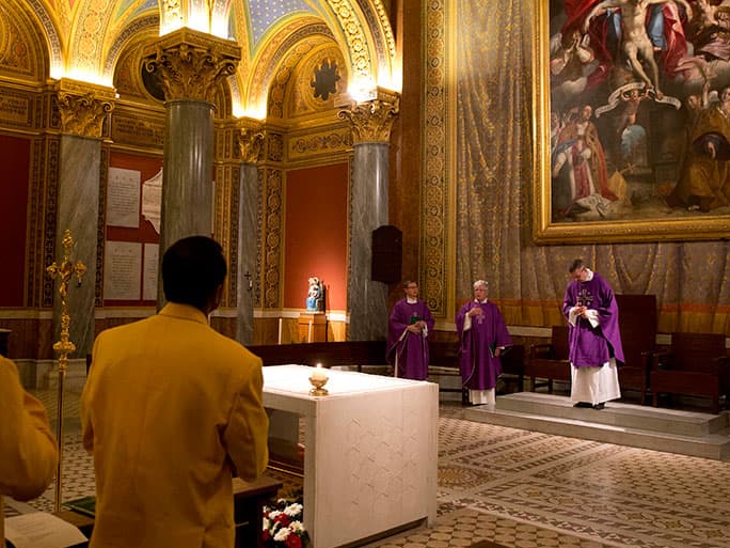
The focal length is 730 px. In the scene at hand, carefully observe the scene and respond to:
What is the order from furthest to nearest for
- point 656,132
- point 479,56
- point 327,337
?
point 327,337, point 479,56, point 656,132

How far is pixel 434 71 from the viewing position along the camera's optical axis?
1265cm

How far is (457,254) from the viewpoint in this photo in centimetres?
1222

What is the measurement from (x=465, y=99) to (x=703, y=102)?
3649 mm

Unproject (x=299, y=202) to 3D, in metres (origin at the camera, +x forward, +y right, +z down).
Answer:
(16.36, -1.48, -1.61)

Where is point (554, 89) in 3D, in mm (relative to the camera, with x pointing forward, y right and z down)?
(11246, 2846, -2795)

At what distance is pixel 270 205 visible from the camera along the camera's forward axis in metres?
16.5

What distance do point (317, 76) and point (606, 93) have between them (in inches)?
284

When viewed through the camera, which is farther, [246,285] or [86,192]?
[246,285]

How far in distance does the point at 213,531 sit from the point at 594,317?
7928 millimetres

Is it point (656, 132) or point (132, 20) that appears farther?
point (132, 20)

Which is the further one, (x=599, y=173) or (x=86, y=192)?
(x=86, y=192)

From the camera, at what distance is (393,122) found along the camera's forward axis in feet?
41.8

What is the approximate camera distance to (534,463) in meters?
7.50

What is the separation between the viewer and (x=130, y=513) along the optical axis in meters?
2.05

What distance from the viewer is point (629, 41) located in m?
10.5

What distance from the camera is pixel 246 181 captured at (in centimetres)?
1607

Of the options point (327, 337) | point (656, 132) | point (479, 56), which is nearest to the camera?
point (656, 132)

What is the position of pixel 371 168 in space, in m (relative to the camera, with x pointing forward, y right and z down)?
(12.69, 0.11, -1.83)

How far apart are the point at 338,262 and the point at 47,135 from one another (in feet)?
20.6

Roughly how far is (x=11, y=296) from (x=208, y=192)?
5.47 meters

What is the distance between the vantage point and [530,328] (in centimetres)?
1140

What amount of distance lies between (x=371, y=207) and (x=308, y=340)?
14.1 feet
